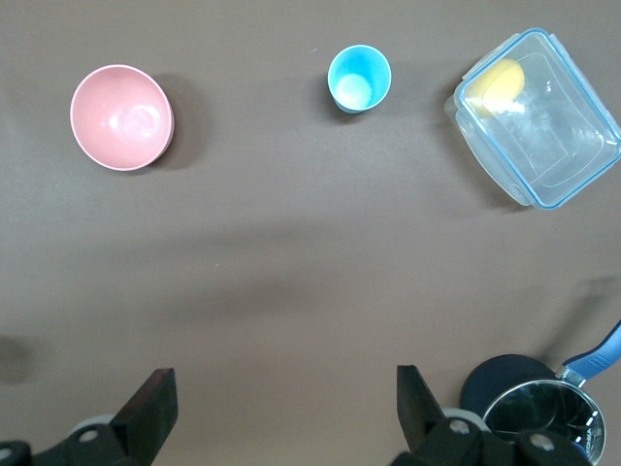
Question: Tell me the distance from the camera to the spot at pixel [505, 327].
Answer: 22.6 inches

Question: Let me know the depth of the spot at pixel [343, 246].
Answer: 22.0 inches

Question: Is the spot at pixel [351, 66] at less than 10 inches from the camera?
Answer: No

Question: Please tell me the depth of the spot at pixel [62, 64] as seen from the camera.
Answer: 20.9 inches

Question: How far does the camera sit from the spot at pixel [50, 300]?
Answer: 22.7 inches

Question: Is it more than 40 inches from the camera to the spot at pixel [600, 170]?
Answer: No

